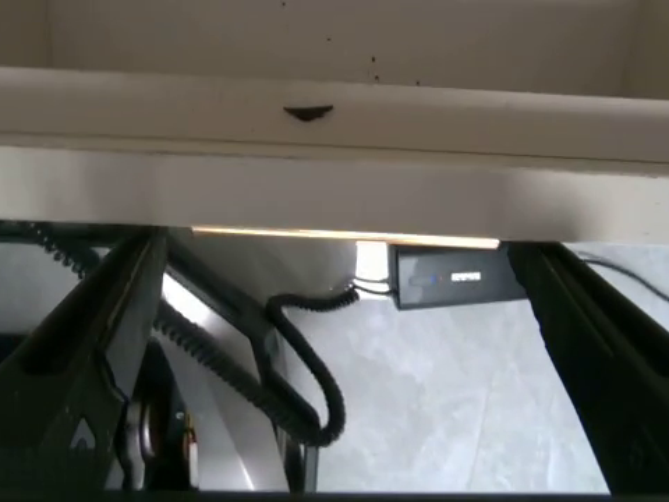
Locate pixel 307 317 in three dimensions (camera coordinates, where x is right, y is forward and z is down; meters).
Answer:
(-0.046, 0.737, 0.108)

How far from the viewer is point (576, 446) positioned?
0.886 meters

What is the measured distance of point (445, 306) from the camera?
720mm

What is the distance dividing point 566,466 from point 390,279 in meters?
0.551

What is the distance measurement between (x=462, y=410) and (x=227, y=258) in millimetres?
504

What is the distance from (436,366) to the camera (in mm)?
795

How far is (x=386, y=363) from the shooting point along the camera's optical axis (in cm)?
78.4

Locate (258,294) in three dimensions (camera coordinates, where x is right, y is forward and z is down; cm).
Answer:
(-12.0, 70.6, 6.9)

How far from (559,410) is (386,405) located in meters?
0.319

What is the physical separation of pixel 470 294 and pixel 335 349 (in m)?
0.235

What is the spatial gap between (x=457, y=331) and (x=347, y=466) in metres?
0.344

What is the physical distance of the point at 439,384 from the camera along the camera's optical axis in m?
0.810

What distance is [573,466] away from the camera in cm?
90.5

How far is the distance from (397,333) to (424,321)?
4.8cm

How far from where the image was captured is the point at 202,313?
1.426 feet

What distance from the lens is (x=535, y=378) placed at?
0.821 metres

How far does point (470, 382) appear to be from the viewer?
0.814 meters

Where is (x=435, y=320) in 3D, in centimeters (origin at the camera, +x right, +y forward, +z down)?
(16.4, 76.2, 11.4)
